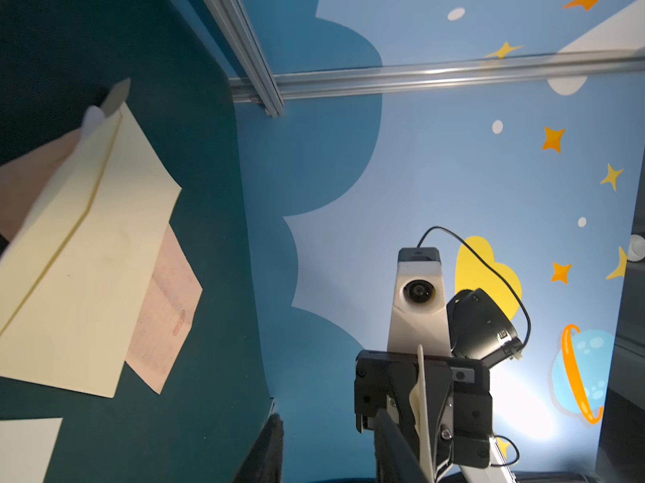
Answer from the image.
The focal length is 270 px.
[request] How much is the distance from the small envelope at (73, 259) to point (45, 129) (cm)? Return JSON.
[reply] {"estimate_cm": 7.9}
[request] What's the range from the camera to the pink sheet at (166, 327) (cm)? Return JSON.
[reply] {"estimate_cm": 28.6}
[request] Depth check: which is nearer the camera, the paper at (422, 376) or point (288, 417)? Return JSON.
[reply] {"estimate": "paper at (422, 376)"}
[request] The small envelope at (73, 259) is how far from the camera (cm)? Return JSON.
[reply] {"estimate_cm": 19.0}
[request] which one closer to camera, point (564, 254) or point (45, 129)? Return JSON.
[reply] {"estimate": "point (45, 129)"}
[request] Guess how far point (344, 87) is from the lens. Measure in cm. Return JSON.
[reply] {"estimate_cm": 57.9}
[request] Work out how far point (271, 225) is from the camera's viewpoint. Measure in cm. Return JSON.
[reply] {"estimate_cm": 63.1}
[request] Please identify which of point (98, 375) and point (506, 197) is nearest the camera. Return JSON.
[reply] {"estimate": "point (98, 375)"}
